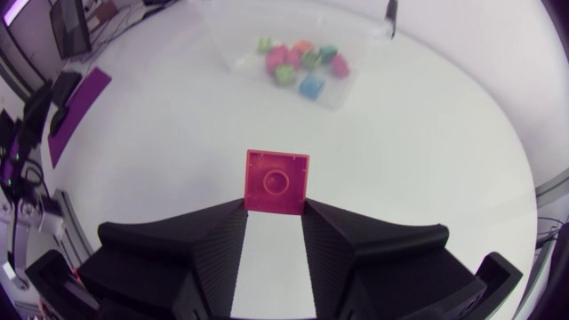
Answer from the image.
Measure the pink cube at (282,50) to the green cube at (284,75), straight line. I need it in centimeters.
5.3 centimeters.
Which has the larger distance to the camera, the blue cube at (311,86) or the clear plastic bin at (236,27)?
The blue cube.
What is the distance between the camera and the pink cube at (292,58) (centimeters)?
26.0 centimeters.
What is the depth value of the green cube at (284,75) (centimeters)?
30.3 centimeters.
